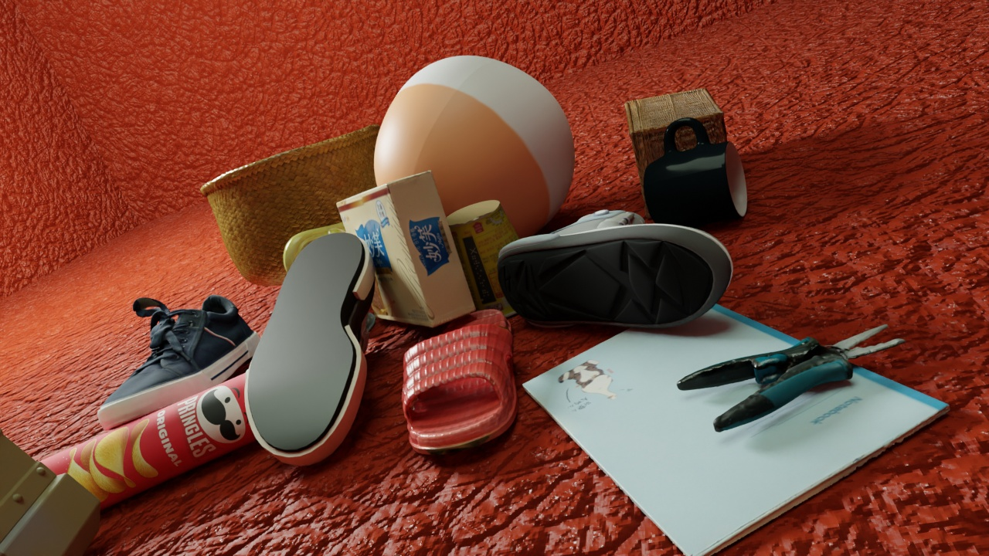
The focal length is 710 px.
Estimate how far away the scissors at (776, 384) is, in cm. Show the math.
Edge pixels: (681, 389), (886, 325)
True size parallel to the image plane ≈ 14.1 cm
Size in pixels = √((886 - 681)² + (389 - 325)²) = 215 px
Distance = focal length · true size / size in pixels = 710 · 14.1 / 215 = 46.6 cm
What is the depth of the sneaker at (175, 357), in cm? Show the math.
Edge pixels: (99, 408), (259, 340)
True size parallel to the image plane ≈ 20.3 cm
Size in pixels = √((259 - 99)² + (408 - 340)²) = 174 px
Distance = focal length · true size / size in pixels = 710 · 20.3 / 174 = 82.8 cm
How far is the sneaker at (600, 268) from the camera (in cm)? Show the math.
Edge pixels: (497, 268), (732, 268)
True size parallel to the image plane ≈ 22.1 cm
Size in pixels = 732 - 497 = 235 px
Distance = focal length · true size / size in pixels = 710 · 22.1 / 235 = 66.8 cm
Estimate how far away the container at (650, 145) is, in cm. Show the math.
Edge pixels: (631, 142), (724, 122)
True size parallel to the image plane ≈ 12.5 cm
Size in pixels = √((724 - 631)² + (142 - 122)²) = 95 px
Distance = focal length · true size / size in pixels = 710 · 12.5 / 95 = 93.4 cm
